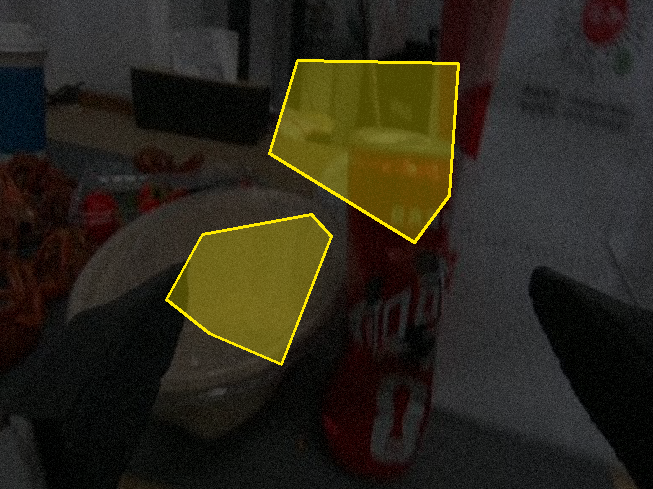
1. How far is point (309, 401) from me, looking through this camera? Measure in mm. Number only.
269
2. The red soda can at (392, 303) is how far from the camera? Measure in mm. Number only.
194
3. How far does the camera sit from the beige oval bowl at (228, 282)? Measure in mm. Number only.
292
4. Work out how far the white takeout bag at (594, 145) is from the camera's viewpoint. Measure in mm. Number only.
215
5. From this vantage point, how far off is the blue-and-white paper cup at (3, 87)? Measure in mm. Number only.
477
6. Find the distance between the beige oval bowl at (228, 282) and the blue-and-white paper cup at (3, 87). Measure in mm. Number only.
396
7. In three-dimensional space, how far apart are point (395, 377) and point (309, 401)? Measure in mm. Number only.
82
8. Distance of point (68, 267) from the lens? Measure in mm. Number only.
325
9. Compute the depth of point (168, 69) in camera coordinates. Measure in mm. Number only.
731
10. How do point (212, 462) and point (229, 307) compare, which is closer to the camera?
point (212, 462)
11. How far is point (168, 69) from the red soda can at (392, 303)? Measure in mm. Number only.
673
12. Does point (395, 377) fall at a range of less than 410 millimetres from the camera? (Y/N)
Y
